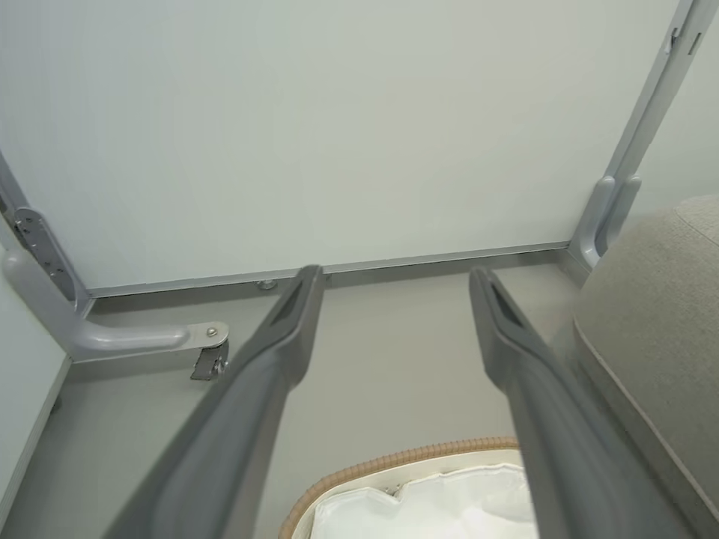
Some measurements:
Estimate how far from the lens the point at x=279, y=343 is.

7.9 centimetres

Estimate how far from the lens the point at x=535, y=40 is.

48.5 centimetres

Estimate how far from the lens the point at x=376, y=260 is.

69.7 centimetres

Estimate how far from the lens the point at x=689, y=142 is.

64.8 centimetres

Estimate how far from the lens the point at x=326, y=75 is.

47.2 centimetres

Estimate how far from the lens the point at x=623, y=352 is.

44.9 centimetres

